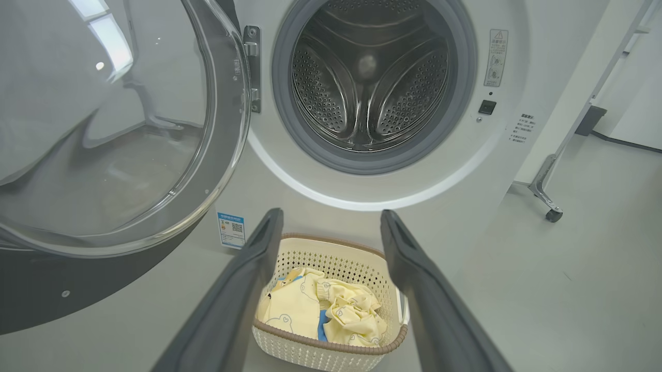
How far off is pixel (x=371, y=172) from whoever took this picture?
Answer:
about 20.2 inches
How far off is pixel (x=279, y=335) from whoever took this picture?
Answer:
about 15.1 inches
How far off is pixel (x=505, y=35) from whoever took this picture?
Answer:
about 14.4 inches
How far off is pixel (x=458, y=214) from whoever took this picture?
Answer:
about 20.2 inches
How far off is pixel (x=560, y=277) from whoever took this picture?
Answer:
about 30.5 inches
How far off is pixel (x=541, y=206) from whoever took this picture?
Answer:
about 45.0 inches
